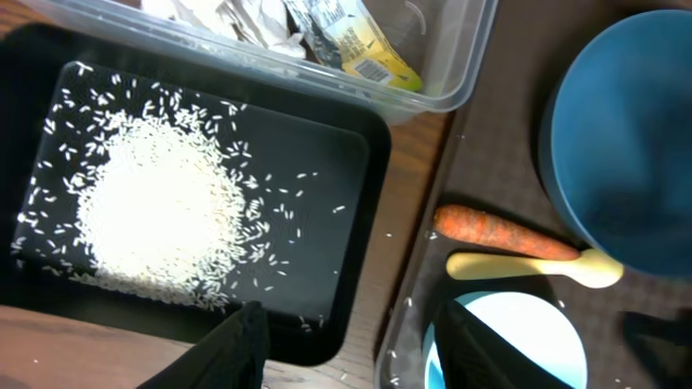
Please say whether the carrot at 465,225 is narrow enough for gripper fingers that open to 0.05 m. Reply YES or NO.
YES
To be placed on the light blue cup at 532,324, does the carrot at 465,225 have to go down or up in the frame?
down
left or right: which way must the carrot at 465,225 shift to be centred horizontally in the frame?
left
